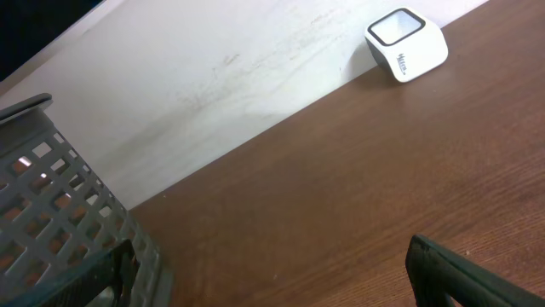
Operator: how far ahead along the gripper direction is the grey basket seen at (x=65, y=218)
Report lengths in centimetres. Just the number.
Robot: 13.0
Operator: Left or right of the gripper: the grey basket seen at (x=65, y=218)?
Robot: left
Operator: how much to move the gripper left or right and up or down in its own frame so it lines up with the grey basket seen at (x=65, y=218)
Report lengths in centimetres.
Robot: 19.3 to the left and 9.3 down
